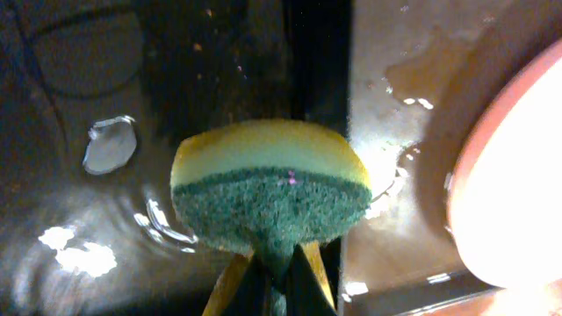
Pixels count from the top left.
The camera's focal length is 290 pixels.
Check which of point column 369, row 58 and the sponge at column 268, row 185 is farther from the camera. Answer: Point column 369, row 58
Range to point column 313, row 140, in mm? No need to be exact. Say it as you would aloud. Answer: Seventy-nine millimetres
